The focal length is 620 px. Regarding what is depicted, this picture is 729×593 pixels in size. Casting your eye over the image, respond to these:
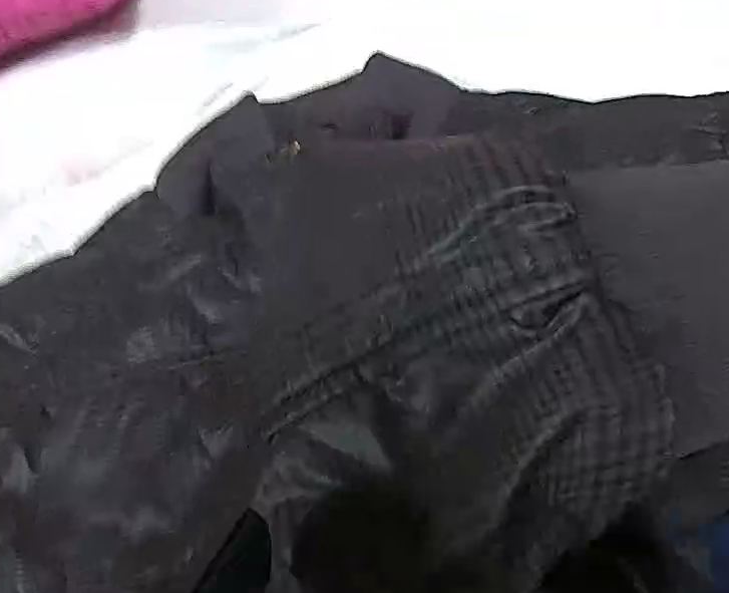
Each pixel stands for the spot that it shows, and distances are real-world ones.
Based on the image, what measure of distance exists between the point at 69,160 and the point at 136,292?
24.6 centimetres

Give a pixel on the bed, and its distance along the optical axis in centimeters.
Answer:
(691, 9), 38.3 centimeters

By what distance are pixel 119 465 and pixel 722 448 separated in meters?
0.211

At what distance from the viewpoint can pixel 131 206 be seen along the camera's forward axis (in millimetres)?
327

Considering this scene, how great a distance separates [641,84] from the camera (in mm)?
315

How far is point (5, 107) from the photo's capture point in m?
0.451

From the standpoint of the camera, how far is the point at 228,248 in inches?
10.73

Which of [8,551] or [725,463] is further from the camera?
[8,551]

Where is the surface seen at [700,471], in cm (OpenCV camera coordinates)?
(9.2, 4.8, 14.8)

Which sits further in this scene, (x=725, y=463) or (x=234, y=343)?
(x=234, y=343)

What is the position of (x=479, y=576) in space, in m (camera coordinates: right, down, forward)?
(0.025, 0.065, 0.131)

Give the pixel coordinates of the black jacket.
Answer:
(450,420)

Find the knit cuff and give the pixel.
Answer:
[711, 310]

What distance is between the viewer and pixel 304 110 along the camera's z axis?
0.340 meters

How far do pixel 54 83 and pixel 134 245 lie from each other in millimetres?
260

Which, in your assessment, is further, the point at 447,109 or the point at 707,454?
the point at 447,109

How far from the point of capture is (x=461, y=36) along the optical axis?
1.331ft

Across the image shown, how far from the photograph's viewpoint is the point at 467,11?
17.17 inches

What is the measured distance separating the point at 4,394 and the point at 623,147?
30.6cm

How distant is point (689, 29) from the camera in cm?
35.9
